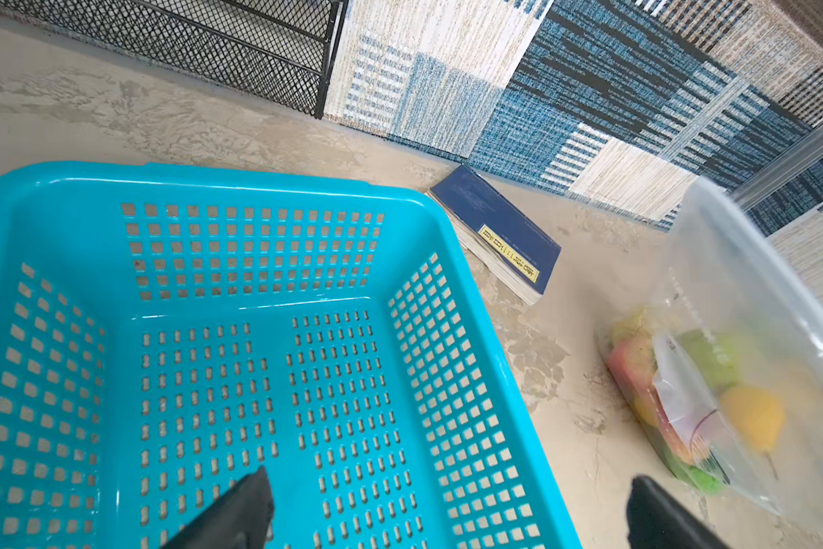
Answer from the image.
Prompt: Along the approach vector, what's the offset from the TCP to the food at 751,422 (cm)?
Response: 13.3 cm or so.

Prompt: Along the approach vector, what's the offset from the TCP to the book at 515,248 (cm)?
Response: 39.3 cm or so.

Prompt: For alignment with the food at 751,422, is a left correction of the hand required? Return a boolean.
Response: false

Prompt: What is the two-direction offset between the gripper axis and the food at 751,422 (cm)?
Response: In the gripper's frame, pointing the fingers straight at the food at 751,422 calls for a shift of 22.1 cm right and 11.5 cm down.

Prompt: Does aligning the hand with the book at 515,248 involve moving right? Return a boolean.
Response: true

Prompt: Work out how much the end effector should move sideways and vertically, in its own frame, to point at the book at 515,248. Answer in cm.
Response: The gripper should go 9.3 cm right and 9.1 cm down.

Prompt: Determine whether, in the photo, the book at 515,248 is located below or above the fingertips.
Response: In the photo, the book at 515,248 is above the fingertips.

